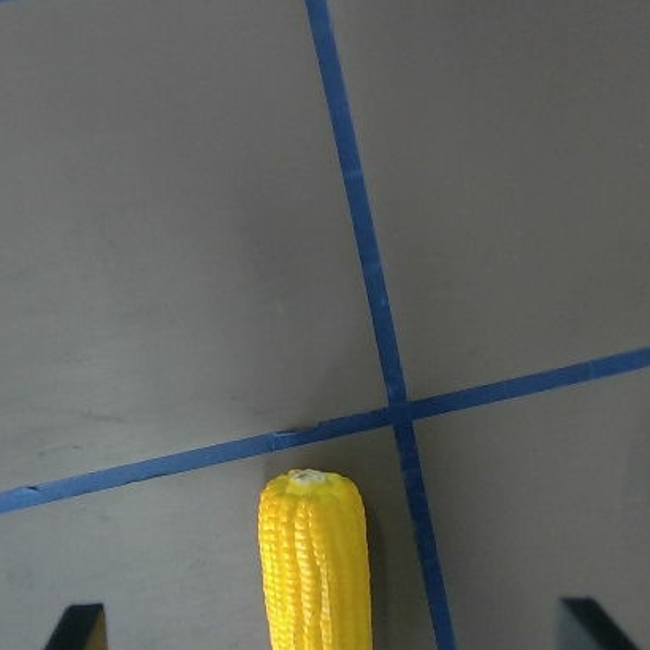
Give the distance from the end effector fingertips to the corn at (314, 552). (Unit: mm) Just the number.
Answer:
177
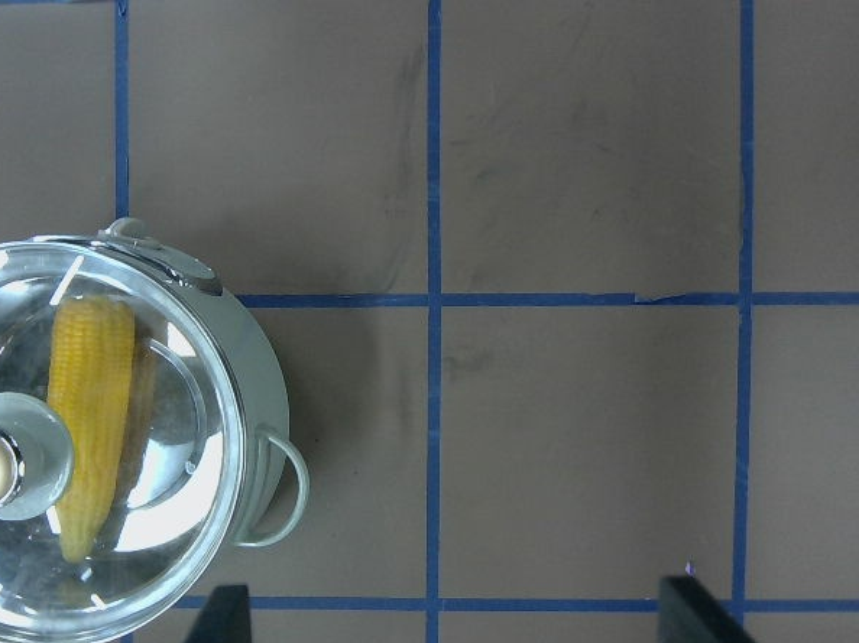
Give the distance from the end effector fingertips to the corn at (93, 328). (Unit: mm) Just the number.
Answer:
343
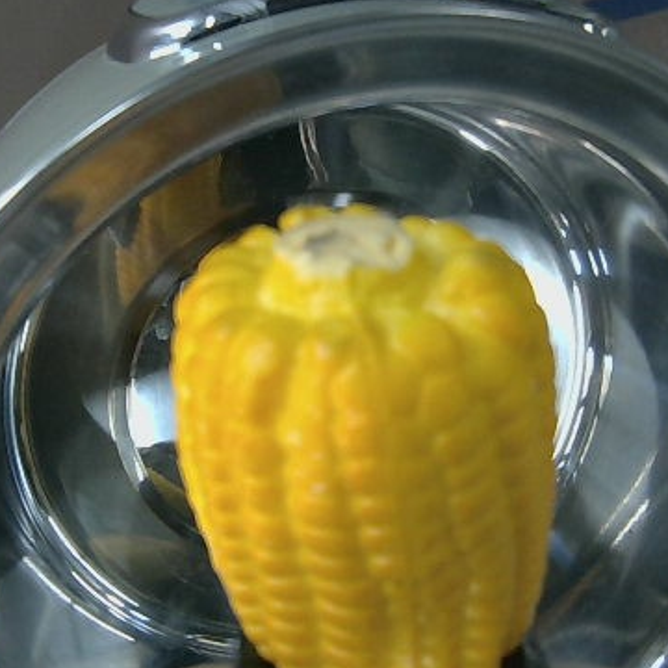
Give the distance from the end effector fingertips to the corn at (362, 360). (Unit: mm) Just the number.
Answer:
75
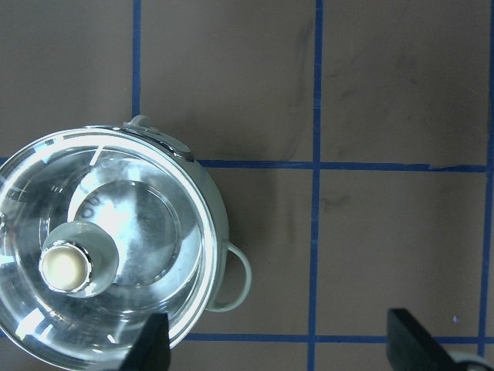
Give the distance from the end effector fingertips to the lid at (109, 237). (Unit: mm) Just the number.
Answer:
219
